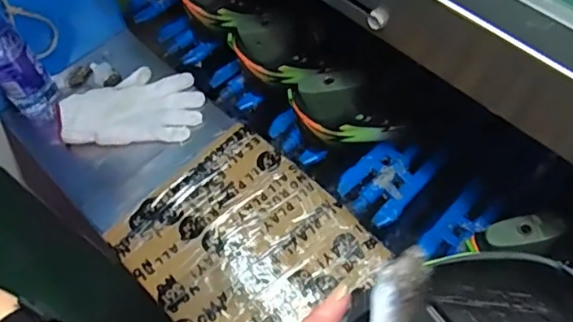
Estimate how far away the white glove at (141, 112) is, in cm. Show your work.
Edges: (59, 110), (205, 103)
True size ≈ 21.5 cm
Apparent size = √((205 - 59)² + (110 - 103)²) = 146 px
Focal length ≈ 530 px
Depth = focal length × true size / apparent size = 530 × 21.5 / 146 = 78.0 cm
